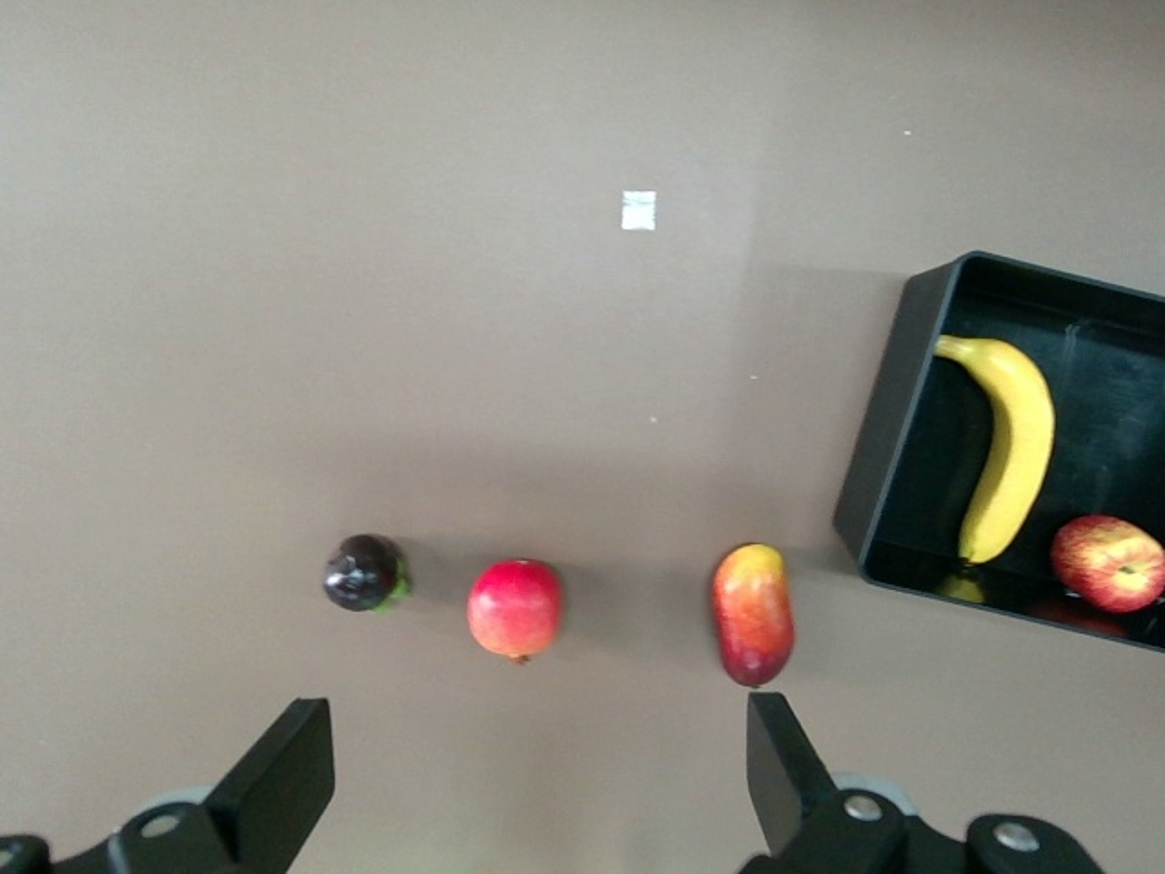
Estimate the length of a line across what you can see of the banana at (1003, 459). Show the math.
Physical span: about 16.6 cm
Edges: (990, 339), (1013, 540)
Span in pixels = sqrt((1013 - 990)^2 + (540 - 339)^2) = 202 px
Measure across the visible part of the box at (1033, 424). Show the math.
Physical span: about 24.7 cm
Edges: (992, 609), (1068, 275)
Span in pixels = sqrt((1068 - 992)^2 + (609 - 275)^2) = 343 px
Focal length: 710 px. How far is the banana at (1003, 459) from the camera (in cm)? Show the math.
Distance from the camera = focal length * physical span / span in pixels = 710 * 16.6 / 202 = 58.3 cm
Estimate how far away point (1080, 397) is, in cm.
58.1
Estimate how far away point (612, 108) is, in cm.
54.4
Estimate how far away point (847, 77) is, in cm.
53.5
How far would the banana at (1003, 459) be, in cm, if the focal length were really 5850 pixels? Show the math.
Distance from the camera = focal length * physical span / span in pixels = 5850 * 16.6 / 202 = 480.7 cm
